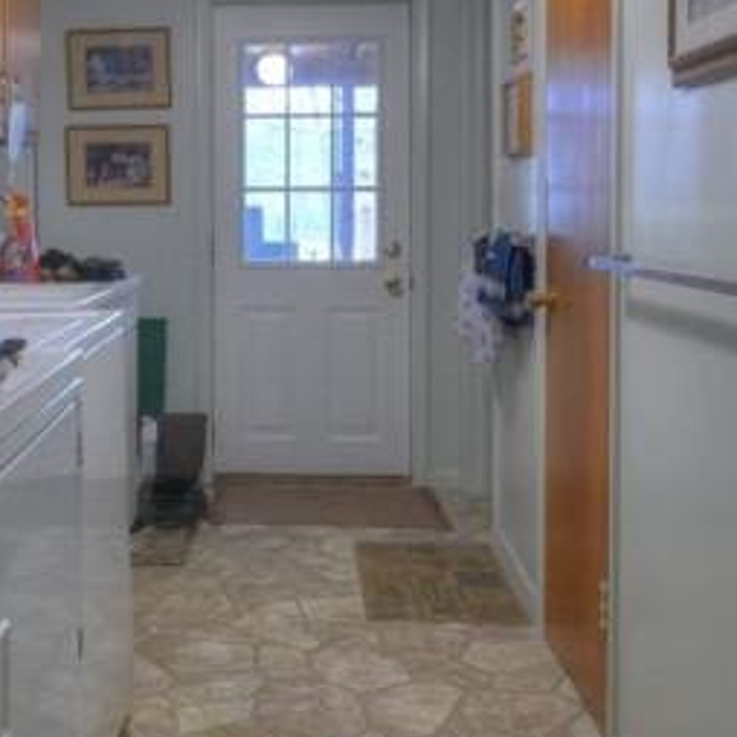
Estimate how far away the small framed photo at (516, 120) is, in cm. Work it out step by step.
Opposite edges: (518, 71), (517, 161)
True size ≈ 28.8 cm
Apparent size = √((518 − 517)² + (161 − 71)²) = 90 px
Focal length ≈ 1070 px
Distance = focal length × true size / apparent size = 1070 × 28.8 / 90 = 342.4 cm
